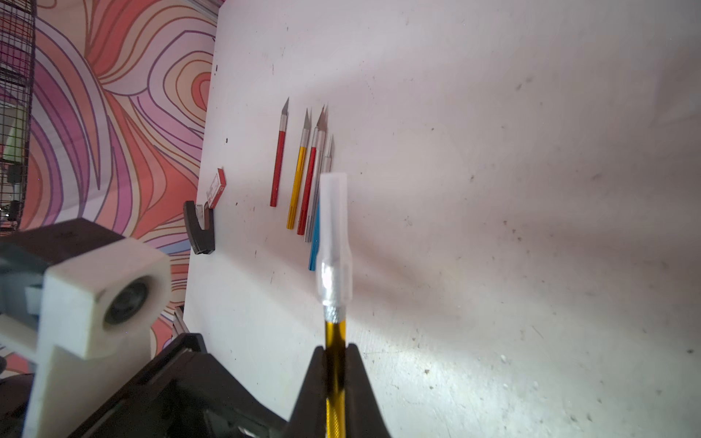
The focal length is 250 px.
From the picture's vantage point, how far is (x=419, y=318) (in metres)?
0.183

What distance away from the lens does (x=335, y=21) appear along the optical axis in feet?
0.905

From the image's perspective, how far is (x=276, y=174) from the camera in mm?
333

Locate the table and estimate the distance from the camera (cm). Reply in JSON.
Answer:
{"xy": [493, 152], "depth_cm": 15.7}

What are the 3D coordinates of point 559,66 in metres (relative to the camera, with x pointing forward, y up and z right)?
(0.138, 0.080, 0.124)

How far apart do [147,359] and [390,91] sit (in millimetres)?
248

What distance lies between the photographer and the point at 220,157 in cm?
49.2

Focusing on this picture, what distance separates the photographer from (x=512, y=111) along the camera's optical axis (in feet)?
0.498

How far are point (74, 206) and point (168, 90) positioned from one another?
299 mm

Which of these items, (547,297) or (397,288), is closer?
(547,297)

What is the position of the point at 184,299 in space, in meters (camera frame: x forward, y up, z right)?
(0.648, -0.199, -0.407)

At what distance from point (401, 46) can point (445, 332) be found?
218 mm

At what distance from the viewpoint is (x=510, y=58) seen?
0.508ft

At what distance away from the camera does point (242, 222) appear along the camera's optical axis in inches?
15.74

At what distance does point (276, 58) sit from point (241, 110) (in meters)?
0.115

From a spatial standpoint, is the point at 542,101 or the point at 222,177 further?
the point at 222,177

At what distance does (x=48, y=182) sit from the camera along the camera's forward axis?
466mm
